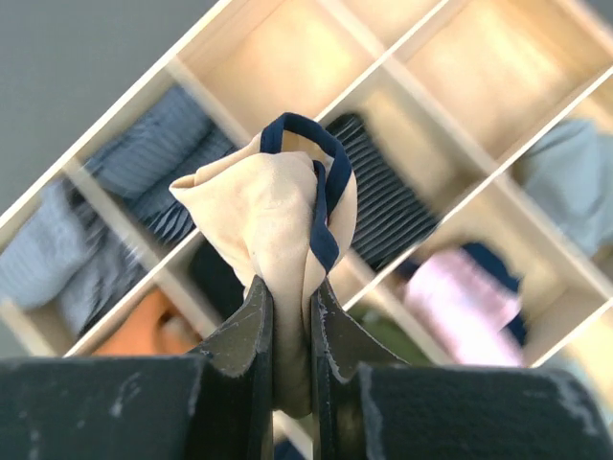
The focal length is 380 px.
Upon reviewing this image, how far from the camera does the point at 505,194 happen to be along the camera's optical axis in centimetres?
24.7

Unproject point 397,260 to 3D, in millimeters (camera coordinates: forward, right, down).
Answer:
(249, 61, 18)

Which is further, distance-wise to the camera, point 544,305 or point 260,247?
point 544,305

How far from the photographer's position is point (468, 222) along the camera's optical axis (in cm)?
28.0

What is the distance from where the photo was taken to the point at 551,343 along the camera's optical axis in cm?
24.6

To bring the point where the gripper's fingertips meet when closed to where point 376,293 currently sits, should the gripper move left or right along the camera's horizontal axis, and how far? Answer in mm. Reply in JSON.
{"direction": "right", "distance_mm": 51}

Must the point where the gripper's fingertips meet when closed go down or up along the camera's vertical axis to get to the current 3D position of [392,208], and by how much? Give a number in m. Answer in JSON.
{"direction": "up", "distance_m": 0.037}

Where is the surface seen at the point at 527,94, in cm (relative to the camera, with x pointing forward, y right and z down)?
(28.1, 16.7, -10.5)

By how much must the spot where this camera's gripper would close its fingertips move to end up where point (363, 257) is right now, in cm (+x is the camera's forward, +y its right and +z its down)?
(10.6, 4.2, -0.4)

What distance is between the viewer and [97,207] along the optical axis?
27.3cm

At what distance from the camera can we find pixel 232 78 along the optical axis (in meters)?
0.302

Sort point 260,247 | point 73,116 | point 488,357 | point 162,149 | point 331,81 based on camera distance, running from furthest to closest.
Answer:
point 73,116 → point 331,81 → point 162,149 → point 488,357 → point 260,247

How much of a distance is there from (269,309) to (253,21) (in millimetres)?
269

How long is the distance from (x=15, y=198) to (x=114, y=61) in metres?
0.148

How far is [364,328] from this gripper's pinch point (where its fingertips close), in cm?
13.2

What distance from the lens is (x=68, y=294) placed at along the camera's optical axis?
0.899 ft

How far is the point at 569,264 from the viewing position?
0.802 feet

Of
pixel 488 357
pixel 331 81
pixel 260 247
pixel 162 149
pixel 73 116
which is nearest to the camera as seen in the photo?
pixel 260 247

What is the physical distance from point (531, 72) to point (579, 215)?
0.117m

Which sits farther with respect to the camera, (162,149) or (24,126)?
(24,126)

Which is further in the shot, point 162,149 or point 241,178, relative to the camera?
point 162,149

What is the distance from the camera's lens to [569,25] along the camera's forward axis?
248mm

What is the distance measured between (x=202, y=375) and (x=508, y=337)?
26.0 centimetres

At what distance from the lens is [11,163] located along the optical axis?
32.7 centimetres

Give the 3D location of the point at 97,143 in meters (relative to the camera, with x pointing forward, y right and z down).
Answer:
(0.277, -0.156, -0.067)

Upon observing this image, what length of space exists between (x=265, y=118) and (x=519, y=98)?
0.640 ft

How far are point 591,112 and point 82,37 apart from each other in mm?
416
